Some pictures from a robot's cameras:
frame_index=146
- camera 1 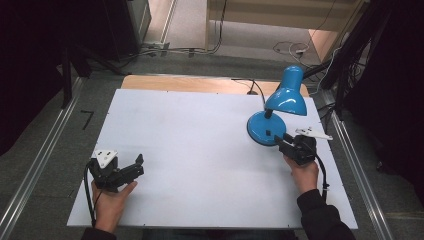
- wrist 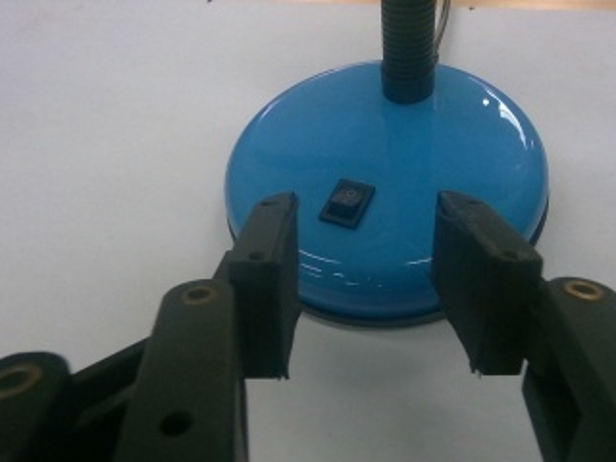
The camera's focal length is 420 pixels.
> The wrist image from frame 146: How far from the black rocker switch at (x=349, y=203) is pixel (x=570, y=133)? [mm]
127 mm.
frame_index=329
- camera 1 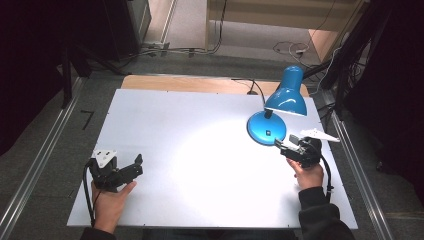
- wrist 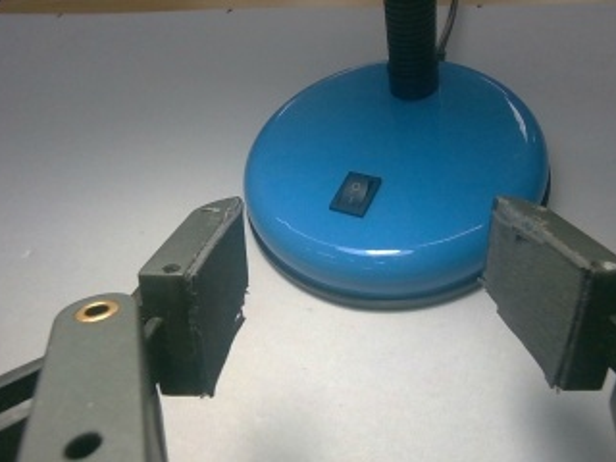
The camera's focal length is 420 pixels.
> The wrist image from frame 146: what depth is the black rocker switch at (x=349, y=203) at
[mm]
159 mm.
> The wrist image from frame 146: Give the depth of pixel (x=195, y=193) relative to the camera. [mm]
217 mm.
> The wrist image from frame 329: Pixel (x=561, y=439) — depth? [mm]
128 mm.
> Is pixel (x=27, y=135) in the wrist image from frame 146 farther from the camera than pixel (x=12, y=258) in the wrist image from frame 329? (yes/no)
Yes.
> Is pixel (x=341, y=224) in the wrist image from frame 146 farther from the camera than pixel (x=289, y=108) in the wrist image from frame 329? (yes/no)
No.
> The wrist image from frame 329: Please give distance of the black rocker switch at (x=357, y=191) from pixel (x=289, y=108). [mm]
71 mm.
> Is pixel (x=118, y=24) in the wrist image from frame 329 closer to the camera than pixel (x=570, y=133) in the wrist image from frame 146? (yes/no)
No.
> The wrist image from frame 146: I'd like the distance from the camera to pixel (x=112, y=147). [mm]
251 mm.
